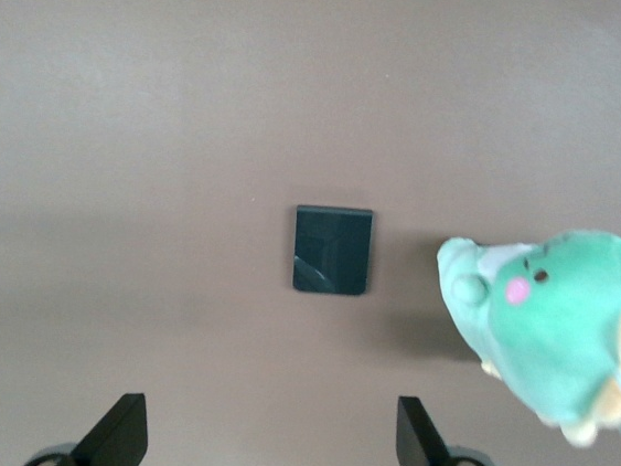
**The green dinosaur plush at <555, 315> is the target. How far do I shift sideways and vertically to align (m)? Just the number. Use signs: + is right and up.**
0.158, 0.013

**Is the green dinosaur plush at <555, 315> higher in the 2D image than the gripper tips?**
yes

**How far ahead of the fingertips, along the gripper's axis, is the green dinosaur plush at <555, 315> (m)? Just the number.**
0.083

